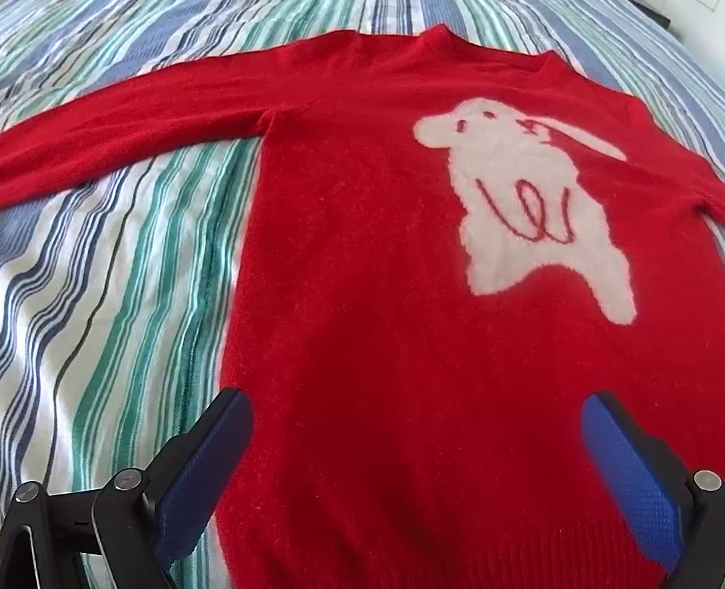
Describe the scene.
A red long-sleeved sweater with a white animal design lies spread out on a striped bedspread in white, blue and green. Two black gripper fingers with blue pads reach in from the bottom corners of the view.
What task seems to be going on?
The gripper seems to be getting ready to fold or pick up the clothing laid out on the bed.
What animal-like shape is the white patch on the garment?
Rabbit
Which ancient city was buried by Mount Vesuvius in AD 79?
Pompeii was buried when Mount Vesuvius erupted in AD 79.
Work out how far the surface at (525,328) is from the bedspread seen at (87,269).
23.3cm
